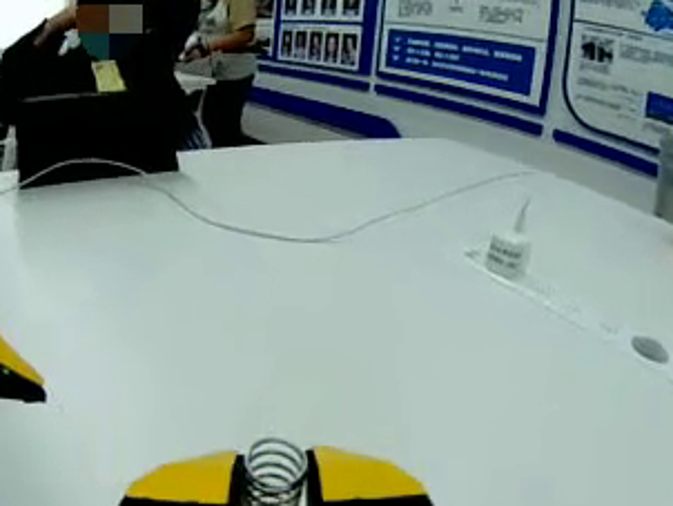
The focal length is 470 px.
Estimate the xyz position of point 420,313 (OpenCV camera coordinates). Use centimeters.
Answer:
(6.6, 4.7, 36.5)

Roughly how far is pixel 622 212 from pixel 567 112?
142.6cm

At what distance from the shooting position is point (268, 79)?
12.348ft

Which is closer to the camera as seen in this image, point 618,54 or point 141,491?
point 141,491

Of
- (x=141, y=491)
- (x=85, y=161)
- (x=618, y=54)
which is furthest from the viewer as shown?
(x=618, y=54)

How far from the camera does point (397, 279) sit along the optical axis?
0.414 metres

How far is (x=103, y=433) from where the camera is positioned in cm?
20.5

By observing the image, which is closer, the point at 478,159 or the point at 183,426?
the point at 183,426

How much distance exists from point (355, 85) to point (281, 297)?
2899mm

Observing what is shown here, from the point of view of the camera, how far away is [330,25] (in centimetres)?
303.8

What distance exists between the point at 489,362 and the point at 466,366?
0.064ft

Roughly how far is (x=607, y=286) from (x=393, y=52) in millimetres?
2560

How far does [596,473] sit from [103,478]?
0.261m

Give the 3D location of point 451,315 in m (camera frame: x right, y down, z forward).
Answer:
(0.093, 0.050, 0.367)

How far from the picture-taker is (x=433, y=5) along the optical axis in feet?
7.753

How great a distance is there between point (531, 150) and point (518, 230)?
1.957 metres

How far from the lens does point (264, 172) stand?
26.17 inches

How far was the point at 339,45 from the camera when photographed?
3016 mm

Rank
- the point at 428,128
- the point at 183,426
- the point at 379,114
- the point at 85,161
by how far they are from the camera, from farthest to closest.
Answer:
the point at 379,114
the point at 428,128
the point at 85,161
the point at 183,426

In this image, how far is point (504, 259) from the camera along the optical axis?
0.432 metres

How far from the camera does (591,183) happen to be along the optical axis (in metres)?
1.948

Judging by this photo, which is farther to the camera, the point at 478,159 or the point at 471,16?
the point at 471,16

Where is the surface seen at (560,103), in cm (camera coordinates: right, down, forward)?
(108.2, -68.4, 197.0)
